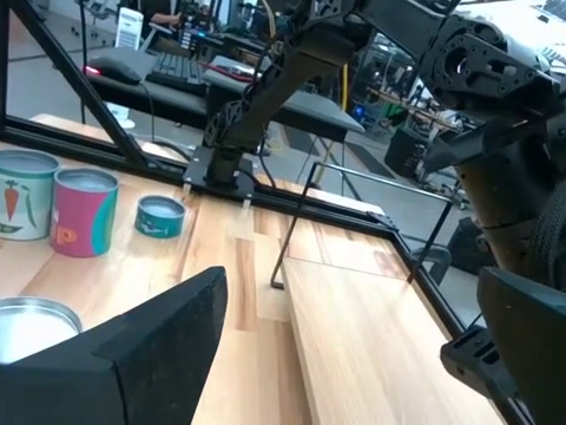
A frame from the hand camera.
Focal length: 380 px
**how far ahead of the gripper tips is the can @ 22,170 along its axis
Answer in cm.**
About 29.1cm.

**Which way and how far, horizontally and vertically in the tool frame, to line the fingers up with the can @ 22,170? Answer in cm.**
Left 32.5cm, then down 3.9cm.

